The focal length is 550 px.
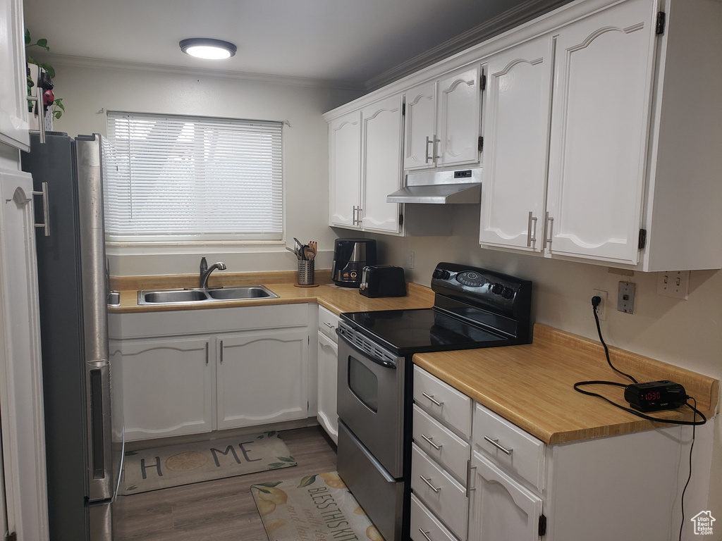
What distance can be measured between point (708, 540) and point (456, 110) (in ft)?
5.88

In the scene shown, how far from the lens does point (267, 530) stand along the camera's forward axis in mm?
2438

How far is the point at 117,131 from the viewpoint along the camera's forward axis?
11.4 ft

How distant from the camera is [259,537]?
2398 mm

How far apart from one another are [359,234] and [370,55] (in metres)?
1.34

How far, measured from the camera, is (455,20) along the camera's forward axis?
2.59 meters

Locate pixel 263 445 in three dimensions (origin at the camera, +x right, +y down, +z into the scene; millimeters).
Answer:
(-583, 1045, 3293)

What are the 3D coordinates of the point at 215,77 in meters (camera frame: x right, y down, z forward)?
(-0.95, -1.27, 3.62)

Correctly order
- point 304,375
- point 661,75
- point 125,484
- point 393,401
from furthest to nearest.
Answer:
point 304,375 > point 125,484 > point 393,401 > point 661,75

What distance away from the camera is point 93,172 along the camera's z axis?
167 centimetres

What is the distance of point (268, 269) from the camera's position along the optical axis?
388 cm

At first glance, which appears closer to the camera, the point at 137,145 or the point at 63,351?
the point at 63,351

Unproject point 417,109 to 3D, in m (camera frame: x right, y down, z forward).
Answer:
(0.28, -0.79, 2.71)

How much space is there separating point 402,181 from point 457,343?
40.0 inches

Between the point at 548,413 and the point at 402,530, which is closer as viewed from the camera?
the point at 548,413

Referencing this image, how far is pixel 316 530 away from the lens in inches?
96.2

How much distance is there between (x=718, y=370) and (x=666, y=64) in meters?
0.91

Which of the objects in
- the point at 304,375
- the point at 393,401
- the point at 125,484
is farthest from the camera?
the point at 304,375

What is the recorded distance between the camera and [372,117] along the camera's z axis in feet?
10.5

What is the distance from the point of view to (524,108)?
6.46 feet

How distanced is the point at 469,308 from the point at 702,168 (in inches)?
48.8

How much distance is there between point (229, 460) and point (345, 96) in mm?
2554

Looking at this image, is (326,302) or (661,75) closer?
(661,75)
